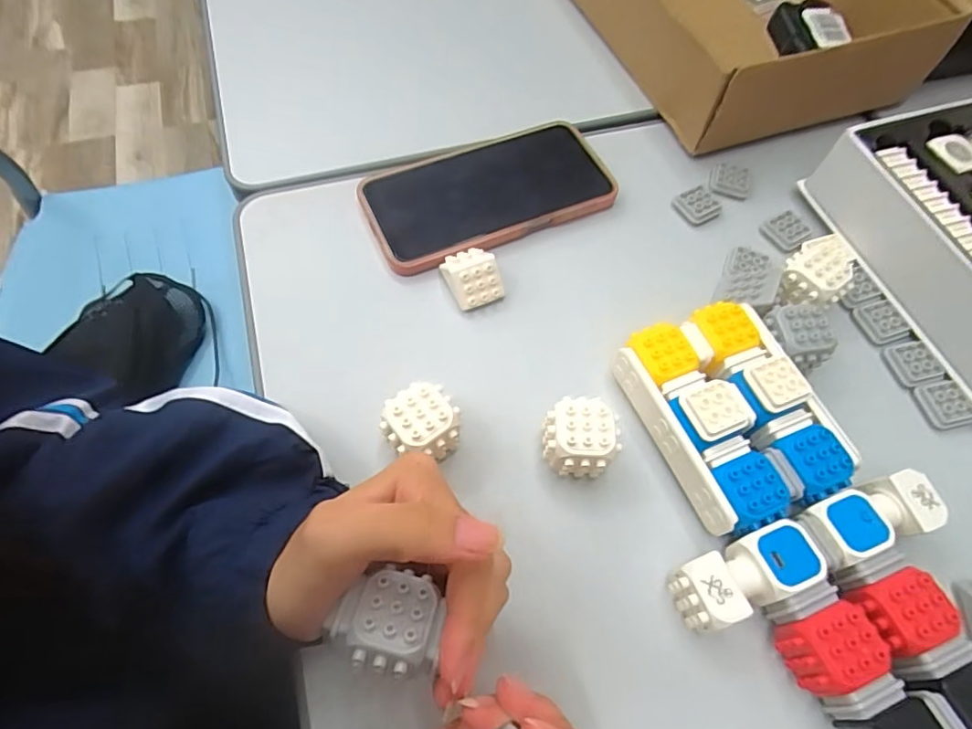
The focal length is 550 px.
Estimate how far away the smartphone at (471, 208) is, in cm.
37.7
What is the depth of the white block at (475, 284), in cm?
34.3
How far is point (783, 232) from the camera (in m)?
0.377
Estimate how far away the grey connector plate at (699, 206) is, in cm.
38.8
